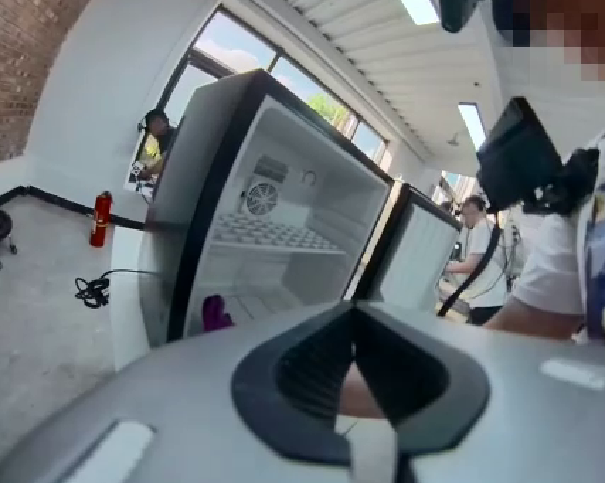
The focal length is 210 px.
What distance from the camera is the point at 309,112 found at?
231 mm

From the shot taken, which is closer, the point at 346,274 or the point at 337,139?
the point at 337,139

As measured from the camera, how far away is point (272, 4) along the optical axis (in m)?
1.395

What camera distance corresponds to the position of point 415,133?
317.0cm

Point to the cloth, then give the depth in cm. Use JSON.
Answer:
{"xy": [217, 308], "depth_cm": 37.4}

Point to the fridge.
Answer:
(268, 220)

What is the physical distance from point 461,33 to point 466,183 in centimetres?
287.3

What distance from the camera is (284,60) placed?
6.874ft

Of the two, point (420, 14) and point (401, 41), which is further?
point (401, 41)

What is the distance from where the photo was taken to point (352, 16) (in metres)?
1.294

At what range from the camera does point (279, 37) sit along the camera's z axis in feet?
5.803

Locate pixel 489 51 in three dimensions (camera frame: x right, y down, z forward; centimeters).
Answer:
(129.1, -132.3, 76.7)

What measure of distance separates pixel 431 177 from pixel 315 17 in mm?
3420

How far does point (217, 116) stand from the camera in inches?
8.98

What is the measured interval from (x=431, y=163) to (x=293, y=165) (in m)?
4.214

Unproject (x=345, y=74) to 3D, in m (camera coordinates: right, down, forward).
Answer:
(0.460, -2.089, 2.138)

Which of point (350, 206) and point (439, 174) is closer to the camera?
point (350, 206)

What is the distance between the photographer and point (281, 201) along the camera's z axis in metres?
0.519

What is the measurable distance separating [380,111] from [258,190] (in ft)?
10.180
